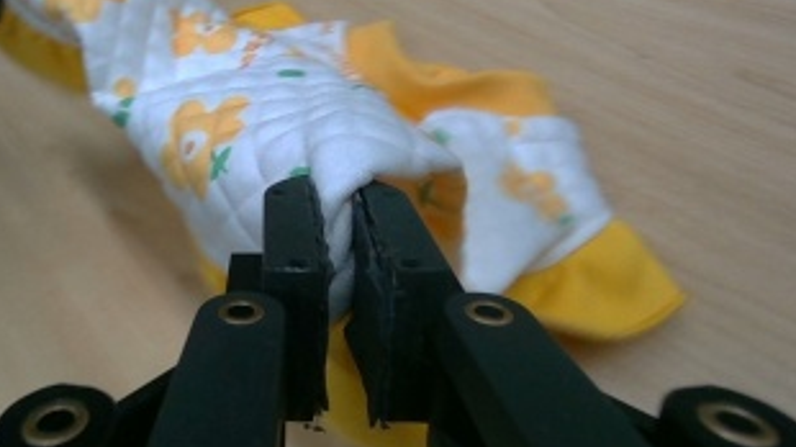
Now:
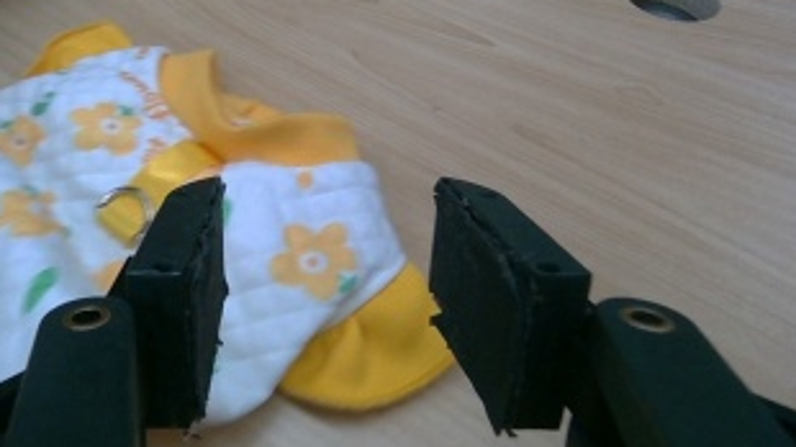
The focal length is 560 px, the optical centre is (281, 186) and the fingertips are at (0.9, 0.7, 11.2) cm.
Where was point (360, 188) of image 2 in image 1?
[563, 143]
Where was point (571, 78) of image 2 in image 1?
out of view
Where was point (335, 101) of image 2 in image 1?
[529, 54]
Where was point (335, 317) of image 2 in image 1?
[549, 258]
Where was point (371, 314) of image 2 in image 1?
[585, 259]
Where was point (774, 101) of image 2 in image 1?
out of view
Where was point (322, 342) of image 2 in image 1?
[540, 279]
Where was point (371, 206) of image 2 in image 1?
[574, 161]
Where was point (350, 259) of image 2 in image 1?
[559, 205]
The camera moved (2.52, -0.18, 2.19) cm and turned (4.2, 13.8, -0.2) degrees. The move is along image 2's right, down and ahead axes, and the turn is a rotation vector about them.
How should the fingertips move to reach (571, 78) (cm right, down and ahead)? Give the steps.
Match in image 1: out of view, so can't triangulate
Estimated depth ~ 27.4 cm
Right of the camera ~ 14.3 cm
Down from the camera ~ -5.4 cm
From the fingertips = (right, down, depth) - fingertips = (14.3, -5.4, 27.4) - (0.9, 0.7, 11.2) = (13.4, -6.1, 16.2) cm
Between the fingers? no
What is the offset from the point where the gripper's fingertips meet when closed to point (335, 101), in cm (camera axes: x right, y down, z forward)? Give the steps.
Match in image 1: (529, 54)
Lens distortion: small
Without the rotation = (529, 54) rotated by (-4.2, -13.8, 0.2) degrees = (379, 105)
Disparity in x = 379 - 335 = 44 px
Pixels from centre = 379 - 281 = 98 px
Depth = (focal length * move right - pixels from centre * move ahead) / disparity = (560 * 2.52 - 98 * 2.19) / 44 = (1411.2 - 214.62) / 44 = 1196.58 / 44 = 27.2 cm
Right of the camera = (x - centre x) * depth / focal length = (335 - 281) * 27.2 / 560 = 2.6 cm
Down from the camera = (y - centre y) * depth / focal length = (101 - 186) * 27.2 / 560 = -4.1 cm
From the fingertips = (right, down, depth) - fingertips = (2.6, -4.1, 27.2) - (0.9, 0.7, 11.2) = (1.7, -4.8, 16.0) cm
Between the fingers? no
